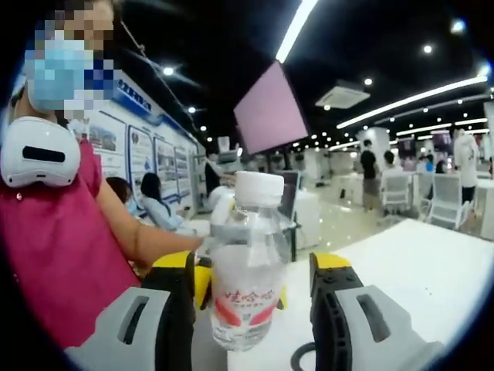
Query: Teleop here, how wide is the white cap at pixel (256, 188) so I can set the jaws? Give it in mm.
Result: 19 mm.
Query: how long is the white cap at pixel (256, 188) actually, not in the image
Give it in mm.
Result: 30 mm.
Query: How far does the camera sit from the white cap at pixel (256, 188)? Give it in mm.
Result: 100 mm.
